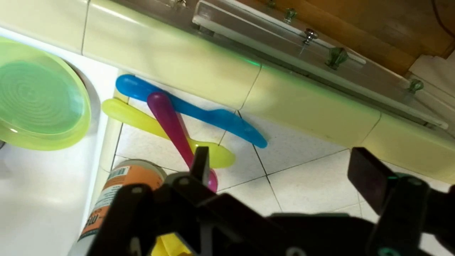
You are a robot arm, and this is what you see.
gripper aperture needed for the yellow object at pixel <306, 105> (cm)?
5.4 cm.
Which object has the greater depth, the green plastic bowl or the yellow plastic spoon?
The green plastic bowl.
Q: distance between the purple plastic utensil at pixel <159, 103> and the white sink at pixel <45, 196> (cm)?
47.9 cm.
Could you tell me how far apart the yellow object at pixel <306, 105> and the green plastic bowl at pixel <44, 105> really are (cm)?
37.8 cm.
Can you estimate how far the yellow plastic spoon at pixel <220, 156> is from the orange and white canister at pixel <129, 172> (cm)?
10.4 cm.
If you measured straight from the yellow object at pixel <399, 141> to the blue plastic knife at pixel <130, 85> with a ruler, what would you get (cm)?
31.1 cm.
